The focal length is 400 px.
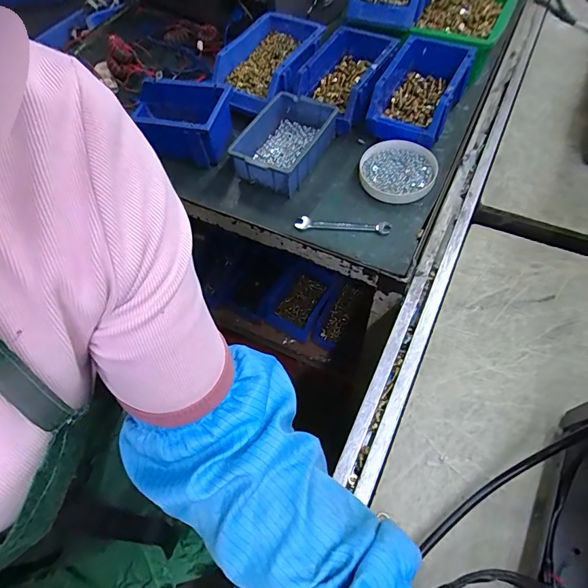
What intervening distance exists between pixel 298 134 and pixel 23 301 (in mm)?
504

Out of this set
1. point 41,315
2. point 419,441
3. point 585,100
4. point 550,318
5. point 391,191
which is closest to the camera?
point 41,315

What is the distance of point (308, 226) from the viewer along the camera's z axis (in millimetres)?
522

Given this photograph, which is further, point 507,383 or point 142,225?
point 507,383

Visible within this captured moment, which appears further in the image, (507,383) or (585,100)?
(585,100)

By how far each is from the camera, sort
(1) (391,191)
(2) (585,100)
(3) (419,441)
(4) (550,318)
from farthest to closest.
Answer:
(2) (585,100), (1) (391,191), (4) (550,318), (3) (419,441)

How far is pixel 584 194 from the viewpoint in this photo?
54.5cm

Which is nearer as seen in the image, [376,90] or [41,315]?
[41,315]

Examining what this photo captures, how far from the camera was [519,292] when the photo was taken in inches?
18.64

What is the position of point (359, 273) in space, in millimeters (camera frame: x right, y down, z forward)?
(83, -26, 501)

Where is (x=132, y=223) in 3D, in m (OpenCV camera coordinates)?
(-0.075, -0.033, 0.185)

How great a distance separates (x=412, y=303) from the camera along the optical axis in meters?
0.476

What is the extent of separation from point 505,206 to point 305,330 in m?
0.452

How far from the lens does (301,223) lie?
1.717 feet

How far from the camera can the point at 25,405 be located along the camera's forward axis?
0.620 feet

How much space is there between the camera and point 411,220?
0.517 metres

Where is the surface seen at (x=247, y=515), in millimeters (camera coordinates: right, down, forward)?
(-30, 143, 256)

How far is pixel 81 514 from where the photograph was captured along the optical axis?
1.159 feet

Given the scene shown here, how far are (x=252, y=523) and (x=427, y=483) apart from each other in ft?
0.664

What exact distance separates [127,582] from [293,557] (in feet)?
1.379

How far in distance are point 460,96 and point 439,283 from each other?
339 millimetres

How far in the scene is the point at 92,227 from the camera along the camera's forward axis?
169 mm

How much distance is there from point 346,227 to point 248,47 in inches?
13.85
